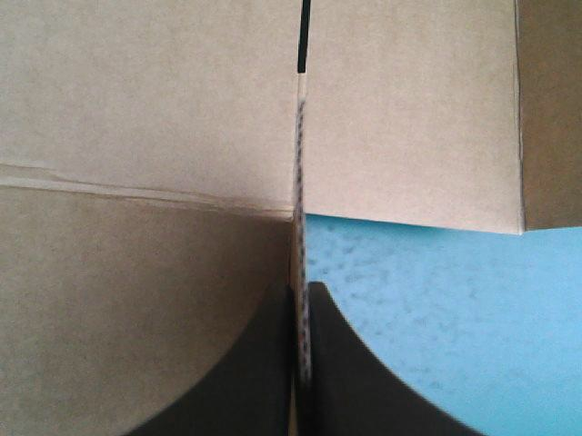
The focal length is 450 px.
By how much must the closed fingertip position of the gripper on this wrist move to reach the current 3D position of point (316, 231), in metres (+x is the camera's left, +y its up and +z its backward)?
(-0.010, 0.017, -0.082)

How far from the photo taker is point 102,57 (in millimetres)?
186

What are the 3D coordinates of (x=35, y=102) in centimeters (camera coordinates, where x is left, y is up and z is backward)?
(9.9, 3.7, -17.7)

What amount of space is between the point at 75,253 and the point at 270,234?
78mm

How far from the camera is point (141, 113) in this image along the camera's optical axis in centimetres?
18.8

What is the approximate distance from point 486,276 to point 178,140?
166 mm

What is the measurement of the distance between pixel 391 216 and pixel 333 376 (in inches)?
5.78

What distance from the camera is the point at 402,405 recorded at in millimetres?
67

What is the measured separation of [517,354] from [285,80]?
0.18 metres

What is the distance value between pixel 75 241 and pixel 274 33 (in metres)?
0.12

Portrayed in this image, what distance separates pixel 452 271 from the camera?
8.86 inches

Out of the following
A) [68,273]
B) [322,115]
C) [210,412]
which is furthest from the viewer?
[322,115]

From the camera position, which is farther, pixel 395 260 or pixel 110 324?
pixel 395 260

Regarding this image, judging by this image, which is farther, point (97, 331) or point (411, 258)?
point (411, 258)

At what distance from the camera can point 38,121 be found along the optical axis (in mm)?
176

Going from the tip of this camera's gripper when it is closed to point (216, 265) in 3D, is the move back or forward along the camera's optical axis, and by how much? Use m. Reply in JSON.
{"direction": "forward", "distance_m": 0.067}

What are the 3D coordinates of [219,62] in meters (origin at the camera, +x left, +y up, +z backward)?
(0.031, 0.060, -0.201)

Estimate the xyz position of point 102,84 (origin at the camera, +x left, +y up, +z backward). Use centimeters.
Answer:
(7.7, 4.6, -18.5)

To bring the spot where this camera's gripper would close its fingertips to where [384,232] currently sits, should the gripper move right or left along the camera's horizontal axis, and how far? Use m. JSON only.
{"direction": "right", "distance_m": 0.044}

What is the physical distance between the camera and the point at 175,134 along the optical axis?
0.627 feet

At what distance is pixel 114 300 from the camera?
17.6 cm

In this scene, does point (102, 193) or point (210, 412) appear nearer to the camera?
point (210, 412)

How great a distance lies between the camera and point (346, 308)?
20.5 cm

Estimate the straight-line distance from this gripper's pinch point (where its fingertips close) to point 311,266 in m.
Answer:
0.08

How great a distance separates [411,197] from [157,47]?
0.14m

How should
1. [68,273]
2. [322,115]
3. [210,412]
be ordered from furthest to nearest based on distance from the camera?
[322,115] → [68,273] → [210,412]

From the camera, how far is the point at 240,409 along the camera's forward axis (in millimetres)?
66
